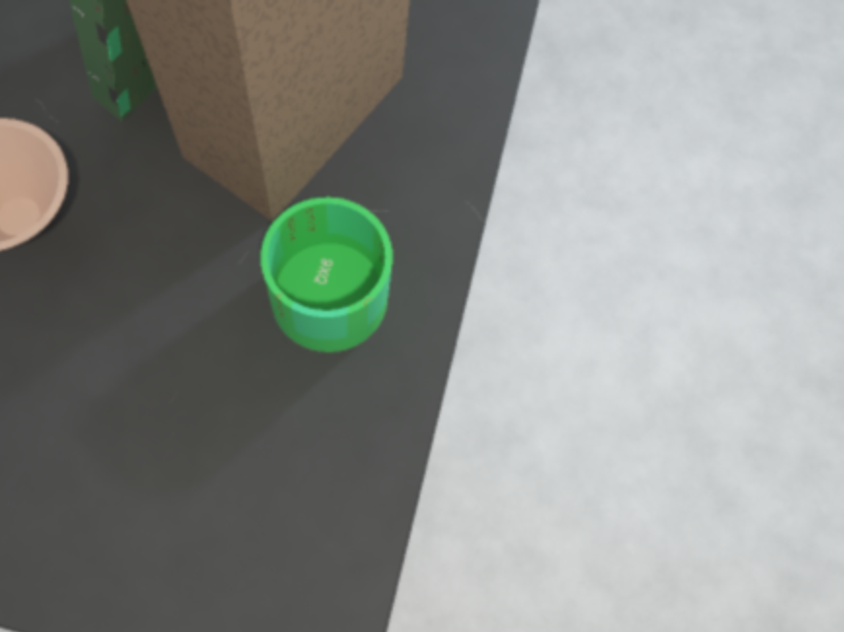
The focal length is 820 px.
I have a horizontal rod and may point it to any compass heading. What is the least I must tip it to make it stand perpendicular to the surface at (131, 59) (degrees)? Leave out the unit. 14
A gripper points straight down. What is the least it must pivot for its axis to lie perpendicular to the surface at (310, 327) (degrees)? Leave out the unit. 90
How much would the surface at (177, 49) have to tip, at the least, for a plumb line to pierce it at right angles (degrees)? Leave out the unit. 90
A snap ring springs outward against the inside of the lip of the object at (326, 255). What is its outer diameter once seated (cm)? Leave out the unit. 6
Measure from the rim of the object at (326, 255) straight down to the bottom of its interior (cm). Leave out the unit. 5
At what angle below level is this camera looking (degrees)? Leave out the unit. 69
